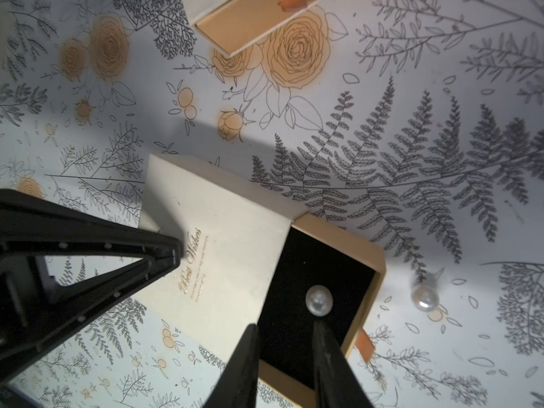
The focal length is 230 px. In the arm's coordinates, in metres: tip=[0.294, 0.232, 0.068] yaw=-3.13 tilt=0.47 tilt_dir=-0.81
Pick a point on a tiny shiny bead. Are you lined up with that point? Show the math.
Tiny shiny bead: at (318, 296)
Where the gripper would land: (301, 304)
Gap right in the image: about 0.010 m
Gap up in the image: about 0.008 m
Image right, in the arm's axes = (cos(yaw), sin(yaw)) = (cos(-3.13), sin(-3.13)) = (-1.000, -0.012)
Image up, in the arm's axes = (-sin(yaw), cos(yaw)) = (0.012, -1.000)
Move = gap right * image right + gap up * image up = 0.010 * (-1.000, -0.012) + 0.008 * (0.012, -1.000) = (-0.010, -0.008) m
Goal = tip + move = (0.294, 0.232) + (-0.010, -0.008) = (0.284, 0.224) m
Length of the move = sqrt((-0.010)^2 + (-0.008)^2) = 0.013 m
Lined up (within 0.02 m)? 0.013 < 0.02, so yes
